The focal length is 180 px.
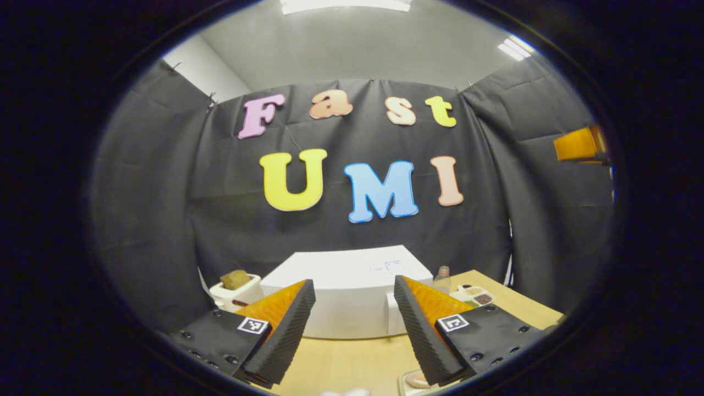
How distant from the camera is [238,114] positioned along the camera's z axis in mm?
834

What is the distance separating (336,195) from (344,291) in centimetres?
54.2

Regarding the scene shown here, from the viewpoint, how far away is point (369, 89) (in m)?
0.943

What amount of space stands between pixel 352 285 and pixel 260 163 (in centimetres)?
78.1

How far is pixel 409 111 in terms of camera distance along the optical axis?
3.082 ft

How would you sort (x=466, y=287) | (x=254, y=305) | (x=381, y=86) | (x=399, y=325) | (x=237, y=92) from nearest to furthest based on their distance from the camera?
(x=254, y=305) → (x=399, y=325) → (x=466, y=287) → (x=381, y=86) → (x=237, y=92)

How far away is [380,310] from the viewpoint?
0.368 m

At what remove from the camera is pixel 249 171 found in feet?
2.598

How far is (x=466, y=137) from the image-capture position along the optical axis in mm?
930

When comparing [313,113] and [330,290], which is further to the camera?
[313,113]

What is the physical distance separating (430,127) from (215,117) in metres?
1.436

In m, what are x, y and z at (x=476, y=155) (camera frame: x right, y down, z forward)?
(0.800, -0.326, 0.890)

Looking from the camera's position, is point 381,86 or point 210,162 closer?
point 210,162

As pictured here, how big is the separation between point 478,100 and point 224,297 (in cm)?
188.1

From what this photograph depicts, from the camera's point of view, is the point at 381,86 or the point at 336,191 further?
the point at 381,86

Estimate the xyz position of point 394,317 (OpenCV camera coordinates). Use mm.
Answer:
(110, 344, 350)

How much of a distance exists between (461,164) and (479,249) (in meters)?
0.602

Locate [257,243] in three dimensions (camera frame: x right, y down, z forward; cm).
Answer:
(-46.2, 24.1, 75.0)

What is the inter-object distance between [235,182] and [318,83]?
919mm

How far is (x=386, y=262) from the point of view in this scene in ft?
1.569

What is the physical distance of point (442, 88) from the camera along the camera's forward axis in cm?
99.8

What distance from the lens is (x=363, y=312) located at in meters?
0.364

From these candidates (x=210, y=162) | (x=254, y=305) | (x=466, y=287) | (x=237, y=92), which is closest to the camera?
(x=254, y=305)
